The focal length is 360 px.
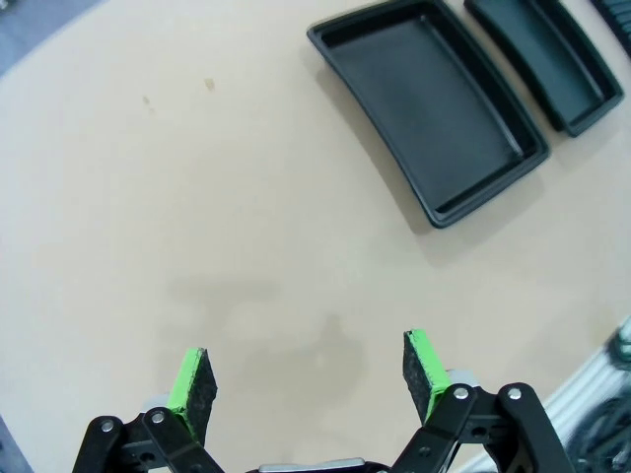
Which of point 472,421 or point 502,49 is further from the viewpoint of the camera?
point 502,49

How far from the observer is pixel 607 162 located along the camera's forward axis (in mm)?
294

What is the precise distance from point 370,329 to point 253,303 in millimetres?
91

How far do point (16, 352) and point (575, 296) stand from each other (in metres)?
0.54

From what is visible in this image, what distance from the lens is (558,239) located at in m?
0.28

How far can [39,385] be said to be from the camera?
239 millimetres

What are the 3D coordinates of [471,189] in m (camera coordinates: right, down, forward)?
(0.131, -0.043, 0.275)

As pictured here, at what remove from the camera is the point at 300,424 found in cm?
25.4

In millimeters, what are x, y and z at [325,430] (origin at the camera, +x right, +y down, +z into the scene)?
(9, 150, 255)

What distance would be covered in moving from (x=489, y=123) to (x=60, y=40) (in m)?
0.46

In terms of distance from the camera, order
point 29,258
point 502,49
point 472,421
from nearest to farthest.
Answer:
1. point 472,421
2. point 29,258
3. point 502,49

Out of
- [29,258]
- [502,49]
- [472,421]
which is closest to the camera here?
[472,421]

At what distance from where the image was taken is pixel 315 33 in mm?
252

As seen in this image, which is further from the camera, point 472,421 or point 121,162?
point 121,162

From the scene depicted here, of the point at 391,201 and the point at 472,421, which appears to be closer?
the point at 472,421

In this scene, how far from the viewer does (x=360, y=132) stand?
279 mm

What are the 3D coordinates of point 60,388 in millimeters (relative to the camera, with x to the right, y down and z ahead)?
(-227, 132, 241)

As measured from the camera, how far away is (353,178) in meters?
0.28

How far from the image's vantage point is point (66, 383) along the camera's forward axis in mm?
242

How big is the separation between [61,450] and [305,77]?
0.41 meters

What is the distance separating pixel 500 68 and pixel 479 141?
0.09m

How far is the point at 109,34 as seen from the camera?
279 mm

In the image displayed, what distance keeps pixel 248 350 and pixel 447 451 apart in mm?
202
